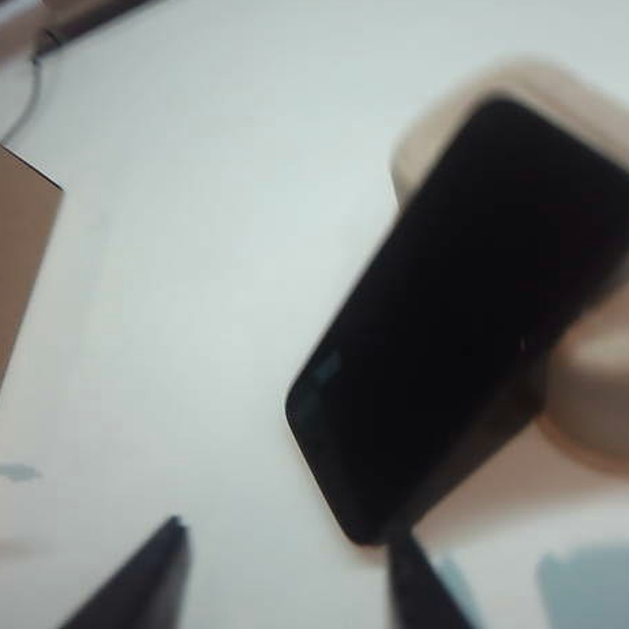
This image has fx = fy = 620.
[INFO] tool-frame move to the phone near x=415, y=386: Right: 3.0 cm; down: 6.0 cm; forward: 11.1 cm.
